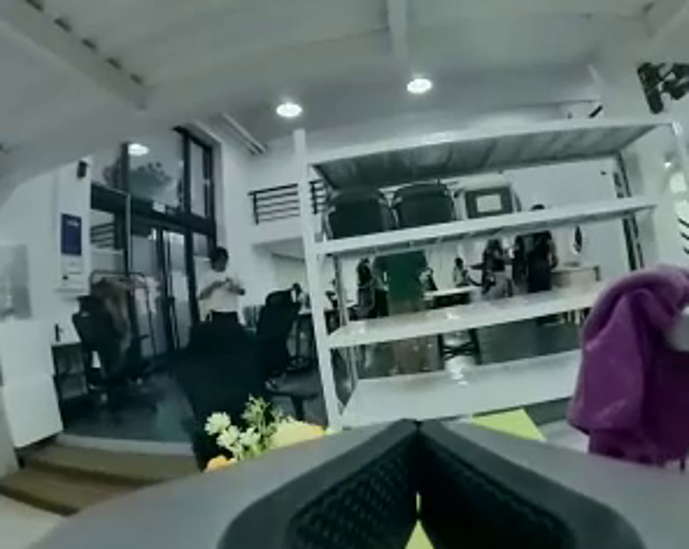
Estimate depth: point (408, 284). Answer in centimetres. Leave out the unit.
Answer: 343
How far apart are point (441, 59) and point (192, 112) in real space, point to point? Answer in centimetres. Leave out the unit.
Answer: 184
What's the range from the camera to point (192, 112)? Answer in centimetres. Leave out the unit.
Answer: 243
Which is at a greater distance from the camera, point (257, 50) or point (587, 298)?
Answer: point (257, 50)
